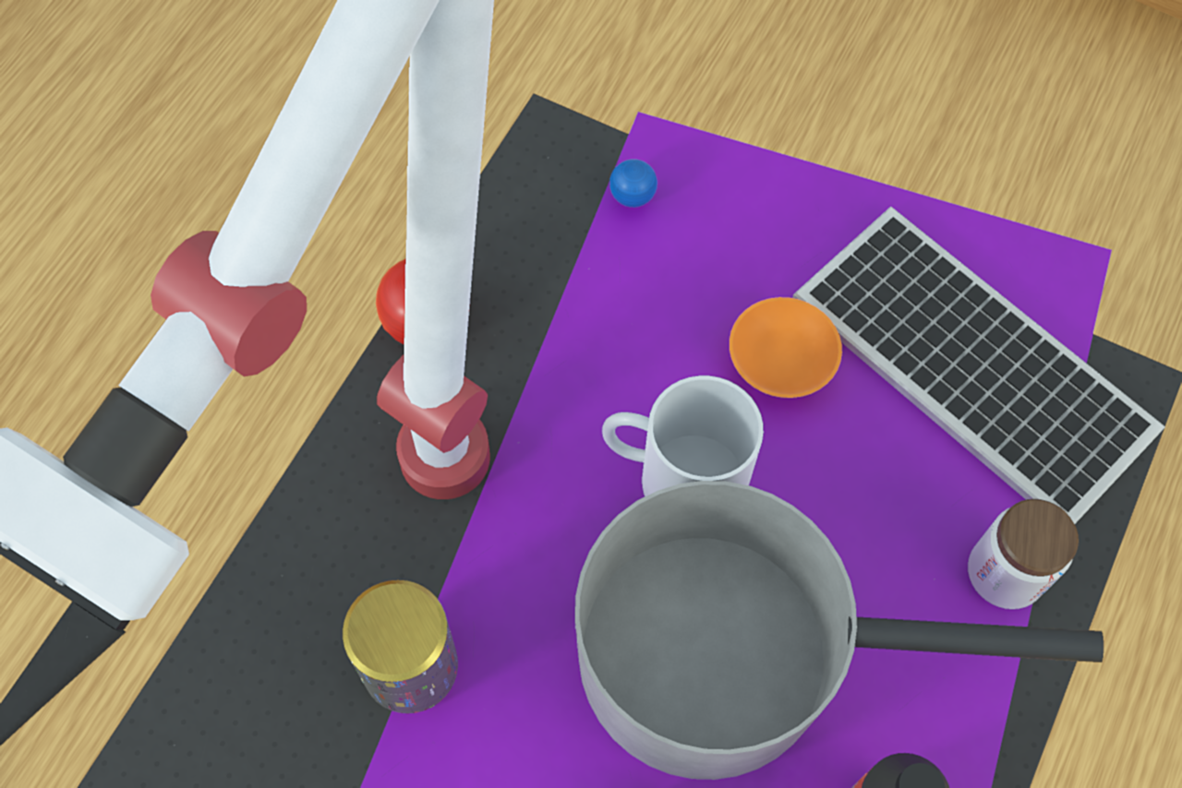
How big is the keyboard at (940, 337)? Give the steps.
Real size: about 29.9 cm
Endpoints: (838, 255), (1115, 479)
Size in pixels = sqrt((1115 - 838)^2 + (479 - 255)^2) = 356 px
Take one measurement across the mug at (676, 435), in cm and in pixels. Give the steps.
Real size: about 12.8 cm
Endpoints: (607, 443), (762, 426)
Size in pixels = sqrt((762 - 607)^2 + (443 - 426)^2) = 156 px
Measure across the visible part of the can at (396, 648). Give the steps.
Real size: about 7.0 cm
Endpoints: (356, 669), (447, 624)
Size in pixels = sqrt((447 - 356)^2 + (669 - 624)^2) = 102 px
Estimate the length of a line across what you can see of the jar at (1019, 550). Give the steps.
Real size: about 6.2 cm
Endpoints: (992, 523), (1053, 584)
Size in pixels = sqrt((1053 - 992)^2 + (584 - 523)^2) = 86 px
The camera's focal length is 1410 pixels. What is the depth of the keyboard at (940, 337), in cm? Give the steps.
Distance = focal length * real size / size in pixels = 1410 * 29.9 / 356 = 118.4 cm
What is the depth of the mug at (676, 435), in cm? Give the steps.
Distance = focal length * real size / size in pixels = 1410 * 12.8 / 156 = 115.7 cm
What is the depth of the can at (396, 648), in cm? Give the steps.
Distance = focal length * real size / size in pixels = 1410 * 7.0 / 102 = 96.8 cm
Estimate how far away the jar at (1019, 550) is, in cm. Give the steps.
Distance = focal length * real size / size in pixels = 1410 * 6.2 / 86 = 101.7 cm
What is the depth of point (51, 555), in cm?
72.6
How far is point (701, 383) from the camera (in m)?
1.09
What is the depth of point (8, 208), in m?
2.34
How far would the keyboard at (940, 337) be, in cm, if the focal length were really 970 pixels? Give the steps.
Distance = focal length * real size / size in pixels = 970 * 29.9 / 356 = 81.5 cm
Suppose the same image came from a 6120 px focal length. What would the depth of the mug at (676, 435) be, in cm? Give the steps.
Distance = focal length * real size / size in pixels = 6120 * 12.8 / 156 = 502.2 cm
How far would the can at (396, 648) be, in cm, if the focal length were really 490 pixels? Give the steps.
Distance = focal length * real size / size in pixels = 490 * 7.0 / 102 = 33.6 cm
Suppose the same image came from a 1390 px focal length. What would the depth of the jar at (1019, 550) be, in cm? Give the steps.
Distance = focal length * real size / size in pixels = 1390 * 6.2 / 86 = 100.2 cm
